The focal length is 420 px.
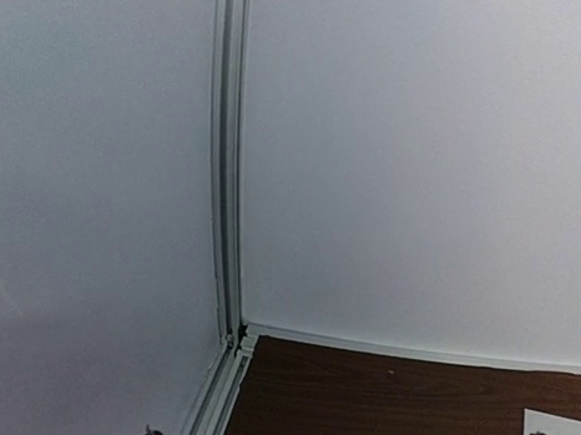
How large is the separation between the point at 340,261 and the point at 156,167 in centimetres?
29.8

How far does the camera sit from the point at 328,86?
487 millimetres

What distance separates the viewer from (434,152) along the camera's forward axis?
49.0 cm

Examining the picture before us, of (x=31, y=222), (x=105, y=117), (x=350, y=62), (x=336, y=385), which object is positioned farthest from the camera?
(x=336, y=385)

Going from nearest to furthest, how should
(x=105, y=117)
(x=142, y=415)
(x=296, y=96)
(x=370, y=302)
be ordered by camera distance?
(x=105, y=117) < (x=142, y=415) < (x=296, y=96) < (x=370, y=302)

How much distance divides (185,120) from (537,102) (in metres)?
0.408

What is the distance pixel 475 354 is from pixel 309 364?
0.264m

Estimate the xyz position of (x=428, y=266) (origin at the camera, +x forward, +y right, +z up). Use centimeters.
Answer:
(55.2, 18.9, -6.6)

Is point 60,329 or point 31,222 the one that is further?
point 60,329

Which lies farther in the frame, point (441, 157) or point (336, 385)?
point (336, 385)

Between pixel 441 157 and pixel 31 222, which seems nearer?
pixel 31 222

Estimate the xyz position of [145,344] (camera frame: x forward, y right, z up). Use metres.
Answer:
(0.385, -0.145, -0.122)

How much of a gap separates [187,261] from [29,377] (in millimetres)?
280

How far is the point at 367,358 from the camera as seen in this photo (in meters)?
0.585

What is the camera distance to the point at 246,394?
1.696ft

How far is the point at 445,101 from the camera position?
46.3cm

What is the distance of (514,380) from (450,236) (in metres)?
0.254

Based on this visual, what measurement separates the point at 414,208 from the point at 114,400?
0.411 m

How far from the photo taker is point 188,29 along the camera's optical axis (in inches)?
15.33

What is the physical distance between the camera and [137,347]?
368 millimetres

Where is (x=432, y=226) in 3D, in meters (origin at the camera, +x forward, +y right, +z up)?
(0.528, 0.185, -0.010)

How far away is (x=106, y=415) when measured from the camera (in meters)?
0.308

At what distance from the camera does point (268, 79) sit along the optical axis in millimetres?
498
